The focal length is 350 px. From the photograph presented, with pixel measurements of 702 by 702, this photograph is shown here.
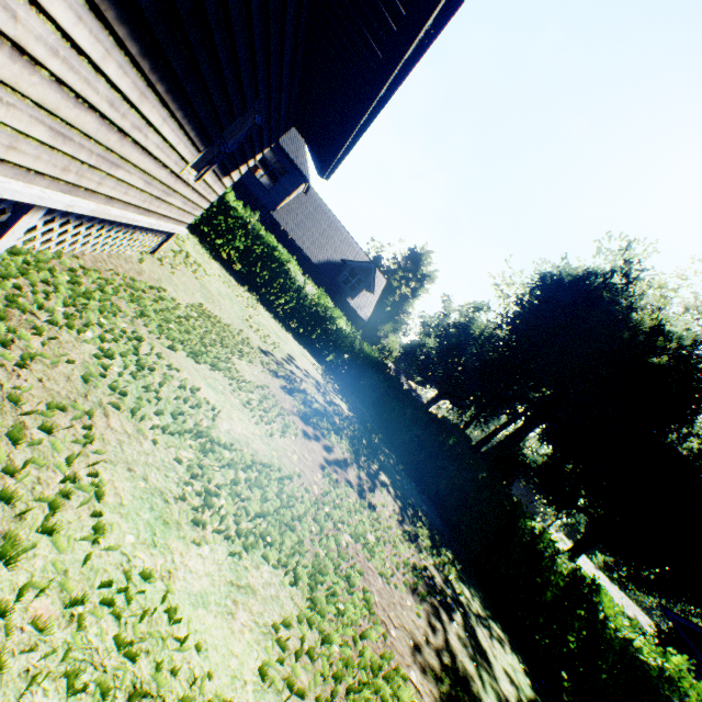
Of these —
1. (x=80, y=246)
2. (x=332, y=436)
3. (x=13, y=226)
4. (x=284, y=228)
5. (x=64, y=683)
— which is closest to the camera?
(x=64, y=683)

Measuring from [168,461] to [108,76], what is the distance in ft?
10.3

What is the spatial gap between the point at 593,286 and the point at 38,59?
144 feet

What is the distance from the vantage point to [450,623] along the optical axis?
5586 millimetres

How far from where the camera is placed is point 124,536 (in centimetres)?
238

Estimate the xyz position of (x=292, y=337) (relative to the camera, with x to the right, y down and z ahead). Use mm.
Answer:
(-2574, -602, 15398)

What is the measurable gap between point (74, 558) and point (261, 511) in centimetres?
186

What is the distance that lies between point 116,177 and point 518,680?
32.2ft

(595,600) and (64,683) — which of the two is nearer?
(64,683)

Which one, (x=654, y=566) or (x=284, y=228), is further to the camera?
(x=654, y=566)

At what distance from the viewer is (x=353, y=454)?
28.0 ft

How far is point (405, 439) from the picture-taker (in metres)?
16.5

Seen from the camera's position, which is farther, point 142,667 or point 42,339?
point 42,339

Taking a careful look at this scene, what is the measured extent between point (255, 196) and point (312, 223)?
16.2 ft

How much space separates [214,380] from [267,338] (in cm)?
589

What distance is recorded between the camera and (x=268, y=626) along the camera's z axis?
2777 millimetres

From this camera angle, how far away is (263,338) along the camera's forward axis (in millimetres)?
10453

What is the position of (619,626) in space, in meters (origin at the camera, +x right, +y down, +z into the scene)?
(5.77, 5.93, 7.55)

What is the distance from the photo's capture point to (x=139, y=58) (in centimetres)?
273

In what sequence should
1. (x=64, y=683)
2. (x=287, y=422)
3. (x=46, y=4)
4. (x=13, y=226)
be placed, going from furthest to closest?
(x=287, y=422) > (x=13, y=226) > (x=46, y=4) > (x=64, y=683)

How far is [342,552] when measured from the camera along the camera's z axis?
431cm

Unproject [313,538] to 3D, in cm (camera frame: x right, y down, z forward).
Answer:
(-45, 221, 415)

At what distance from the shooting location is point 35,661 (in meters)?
1.58
